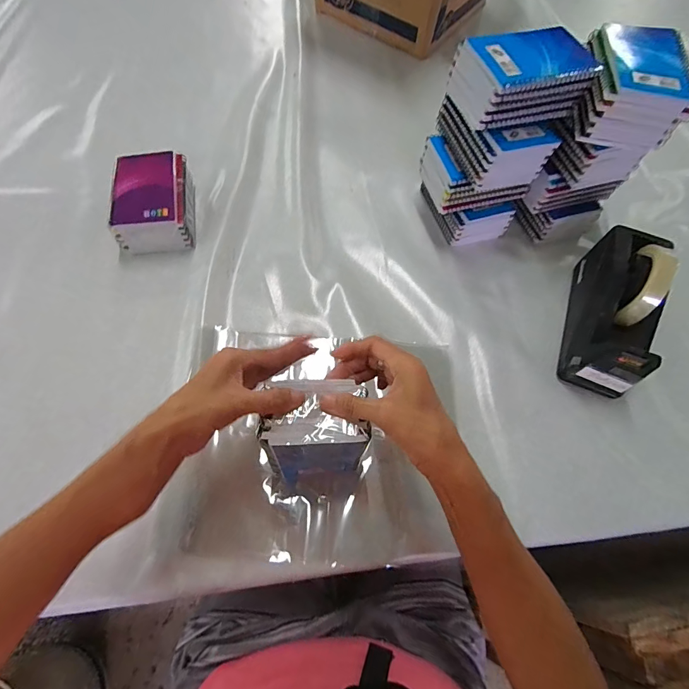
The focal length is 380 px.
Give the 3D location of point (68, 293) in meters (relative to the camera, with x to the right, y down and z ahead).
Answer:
(-0.366, -0.067, 0.506)

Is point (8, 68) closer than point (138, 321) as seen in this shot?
No

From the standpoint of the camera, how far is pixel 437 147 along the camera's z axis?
0.514 meters

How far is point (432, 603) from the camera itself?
0.494 metres

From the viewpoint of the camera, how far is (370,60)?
819 mm

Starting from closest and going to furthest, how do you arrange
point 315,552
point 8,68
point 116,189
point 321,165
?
1. point 315,552
2. point 116,189
3. point 321,165
4. point 8,68

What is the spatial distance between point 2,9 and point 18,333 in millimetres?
806

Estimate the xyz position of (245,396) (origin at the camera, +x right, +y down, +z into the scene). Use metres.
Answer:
(-0.078, 0.041, 0.302)

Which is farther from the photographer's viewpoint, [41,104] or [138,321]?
[41,104]

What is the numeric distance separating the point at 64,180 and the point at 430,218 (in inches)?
22.59

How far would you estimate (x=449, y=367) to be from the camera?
48.7 centimetres

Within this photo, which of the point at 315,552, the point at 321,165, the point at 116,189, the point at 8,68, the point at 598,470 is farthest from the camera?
the point at 8,68

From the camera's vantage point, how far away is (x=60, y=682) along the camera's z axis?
0.813 m

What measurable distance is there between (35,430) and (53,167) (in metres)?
0.427

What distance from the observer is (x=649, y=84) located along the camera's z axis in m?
0.406

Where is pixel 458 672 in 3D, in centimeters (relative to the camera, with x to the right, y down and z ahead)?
(13.5, 39.0, 45.4)

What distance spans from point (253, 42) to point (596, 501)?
40.05 inches

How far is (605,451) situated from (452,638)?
295 mm

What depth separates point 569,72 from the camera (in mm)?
409

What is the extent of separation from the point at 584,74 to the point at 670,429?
0.432m

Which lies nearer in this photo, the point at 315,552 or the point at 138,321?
the point at 315,552

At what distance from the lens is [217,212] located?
58.7 cm

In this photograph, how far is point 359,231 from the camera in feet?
1.901
